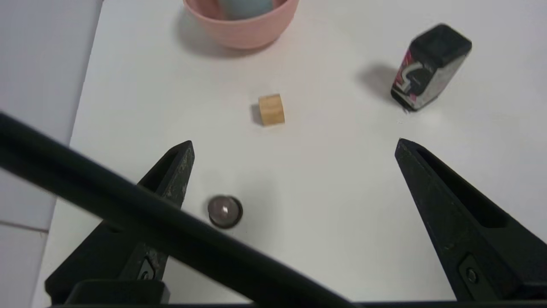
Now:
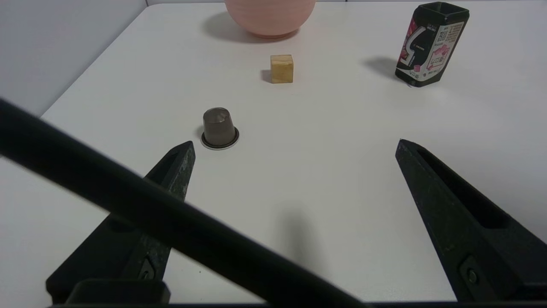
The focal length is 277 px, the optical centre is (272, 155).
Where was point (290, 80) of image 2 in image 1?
[282, 121]
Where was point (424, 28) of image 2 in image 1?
[421, 65]
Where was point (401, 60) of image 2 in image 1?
[396, 83]
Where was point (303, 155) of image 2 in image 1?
[304, 227]
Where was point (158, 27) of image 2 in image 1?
[126, 41]
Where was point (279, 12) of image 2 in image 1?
[258, 31]
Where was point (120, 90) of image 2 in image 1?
[115, 156]
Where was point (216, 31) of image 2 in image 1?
[190, 39]
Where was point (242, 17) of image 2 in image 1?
[217, 36]
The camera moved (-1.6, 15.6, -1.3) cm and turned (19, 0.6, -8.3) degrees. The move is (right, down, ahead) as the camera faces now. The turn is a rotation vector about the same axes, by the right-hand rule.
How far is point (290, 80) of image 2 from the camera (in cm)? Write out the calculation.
Match in image 1: (282, 121)
Lens distortion: small
Without the rotation = (282, 121) rotated by (-19, -0.6, 8.3) degrees = (277, 215)
Parallax in y = 215 - 80 = 135 px
Pixels from centre = 215 - 155 = 60 px
Depth = (focal length · move down - pixels from centre · move ahead) / parallax = (277 · 15.6 - 60 · (-1.3)) / 135 = (4321.2 - (-78)) / 135 = 4399.2 / 135 = 32.6 cm
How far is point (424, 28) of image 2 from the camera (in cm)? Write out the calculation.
Match in image 1: (421, 65)
Lens distortion: small
Without the rotation = (421, 65) rotated by (-19, -0.6, 8.3) degrees = (416, 181)
Parallax in y = 181 - 28 = 153 px
Pixels from centre = 181 - 155 = 26 px
Depth = (focal length · move down - pixels from centre · move ahead) / parallax = (277 · 15.6 - 26 · (-1.3)) / 153 = (4321.2 - (-33.8)) / 153 = 4355 / 153 = 28.5 cm
